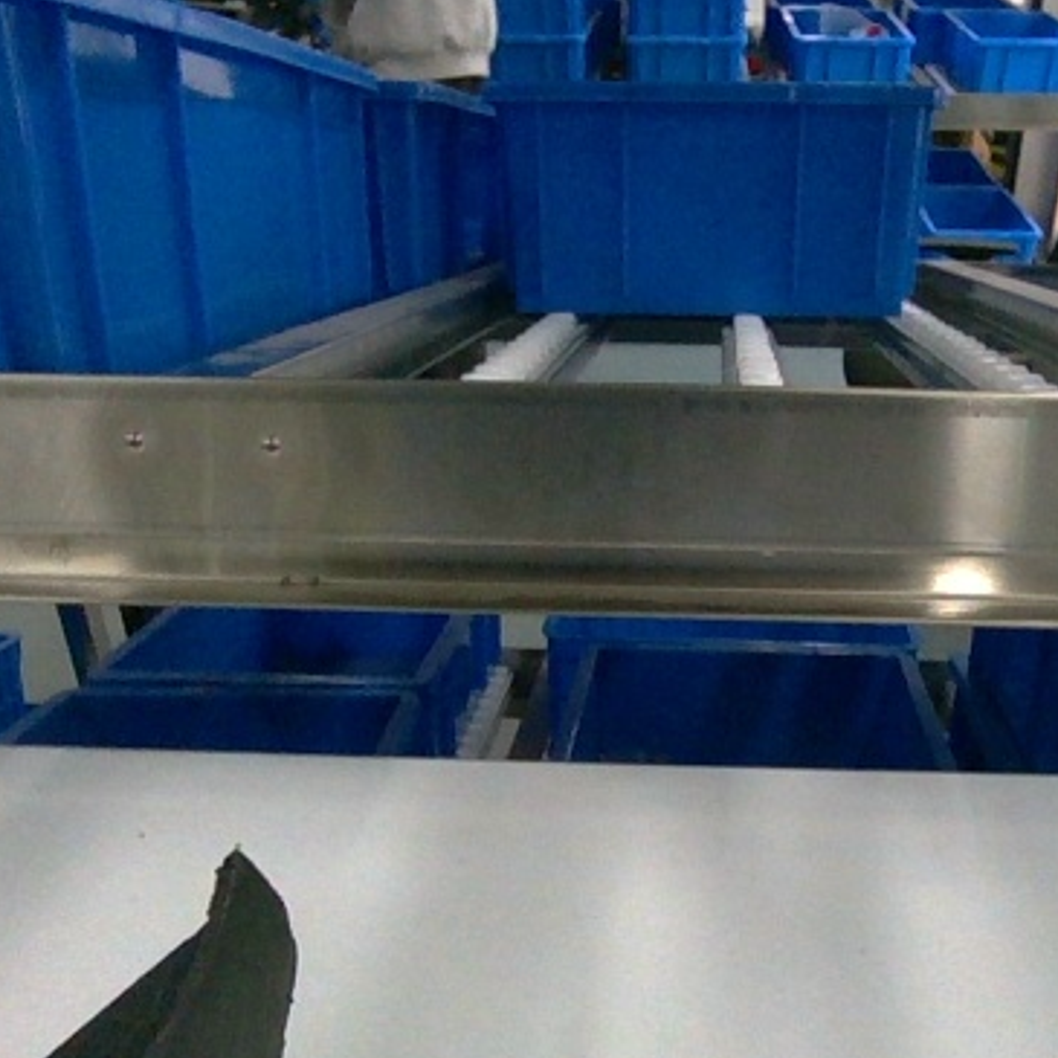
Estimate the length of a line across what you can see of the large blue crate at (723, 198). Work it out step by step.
Physical span ~ 31.1 cm
Endpoints: (510, 195), (918, 201)
Span in pixels = sqrt((918 - 510)**2 + (201 - 195)**2) = 408 px
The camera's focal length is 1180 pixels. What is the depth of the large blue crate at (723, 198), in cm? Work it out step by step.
Depth = focal length * physical span / span in pixels = 1180 * 31.1 / 408 = 89.9 cm
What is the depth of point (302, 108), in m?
0.723
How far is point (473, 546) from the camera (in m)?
0.505
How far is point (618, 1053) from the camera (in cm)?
41.1
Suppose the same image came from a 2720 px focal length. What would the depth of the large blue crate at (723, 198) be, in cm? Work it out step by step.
Depth = focal length * physical span / span in pixels = 2720 * 31.1 / 408 = 207.3 cm
